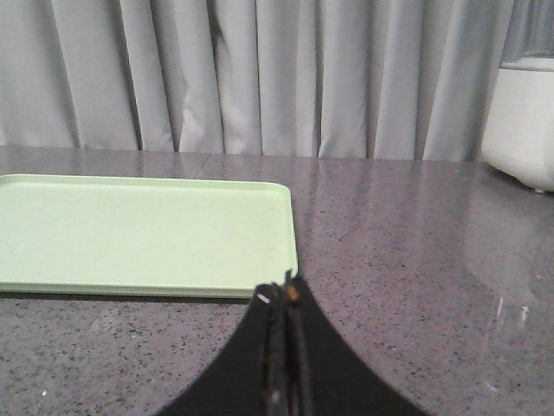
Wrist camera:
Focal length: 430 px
Operator: The tray at column 130, row 229 from the spot at column 222, row 275, distance (millimetres)? Write numbers in words.
Robot: one hundred thirty-three millimetres
Operator: Q: distance between the spot at column 195, row 188 and the spot at column 345, row 344 (millimetres)? Write numbers in words.
Robot: four hundred eighty-seven millimetres
Operator: How far is the tray at column 130, row 229 from me, looking through this camera (millimetres)? Write numbers in words.
Robot: four hundred twenty-eight millimetres
Operator: Straight-line distance, the spot at column 15, row 268 to the spot at column 505, row 373 (millimetres)? Write numbers in words.
Robot: three hundred sixty-two millimetres
